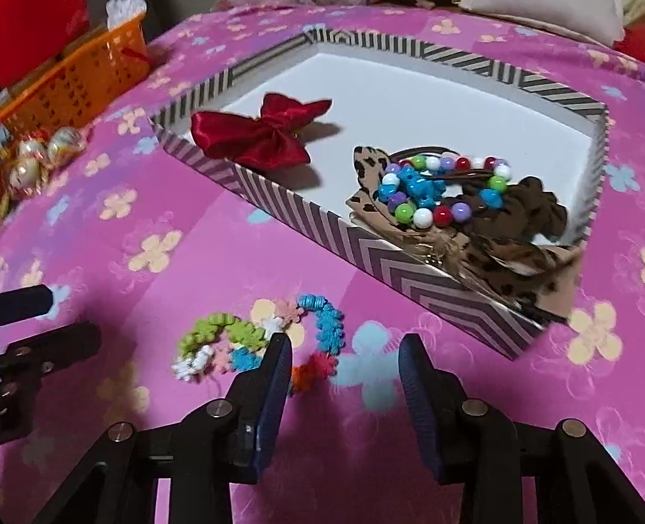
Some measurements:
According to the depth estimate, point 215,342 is 162 mm from the camera.
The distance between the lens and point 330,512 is 110 mm.
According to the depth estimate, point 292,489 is 118 mm from the camera.
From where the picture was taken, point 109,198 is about 266 mm away.
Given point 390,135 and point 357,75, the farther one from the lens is point 357,75.
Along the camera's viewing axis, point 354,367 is 146 mm out.
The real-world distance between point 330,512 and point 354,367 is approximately 66 mm.
